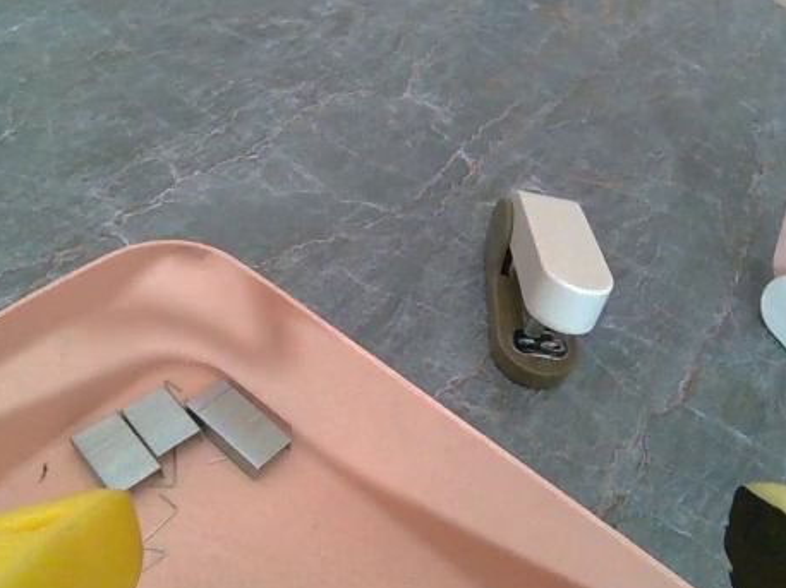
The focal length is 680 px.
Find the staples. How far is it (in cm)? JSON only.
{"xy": [182, 434], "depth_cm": 16.8}
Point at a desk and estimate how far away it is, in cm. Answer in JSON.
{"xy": [311, 66], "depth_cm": 30.9}
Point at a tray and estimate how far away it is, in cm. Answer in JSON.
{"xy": [448, 494], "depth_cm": 15.4}
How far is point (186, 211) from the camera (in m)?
0.231
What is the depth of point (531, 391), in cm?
20.9
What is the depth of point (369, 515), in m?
0.169
